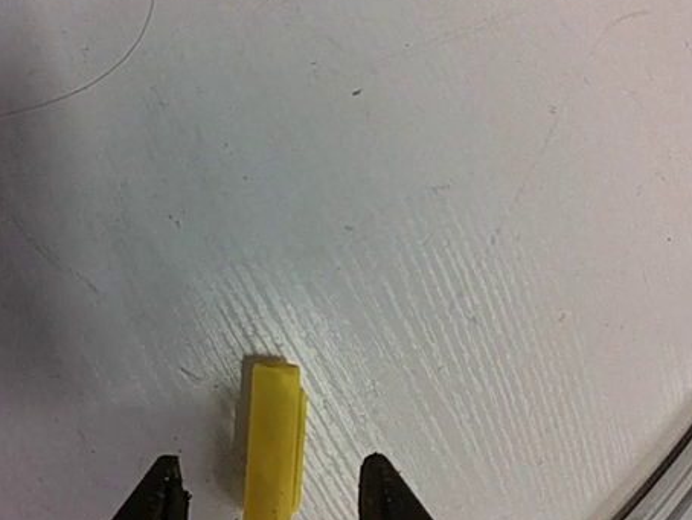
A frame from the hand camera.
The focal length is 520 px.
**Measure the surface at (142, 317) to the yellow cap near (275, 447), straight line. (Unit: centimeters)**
4 cm.

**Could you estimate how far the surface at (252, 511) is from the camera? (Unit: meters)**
0.12 m.

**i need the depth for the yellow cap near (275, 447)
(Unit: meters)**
0.12 m.

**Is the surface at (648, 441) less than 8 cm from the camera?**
No.

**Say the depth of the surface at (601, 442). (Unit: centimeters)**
17 cm.

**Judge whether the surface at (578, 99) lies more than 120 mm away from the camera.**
Yes.

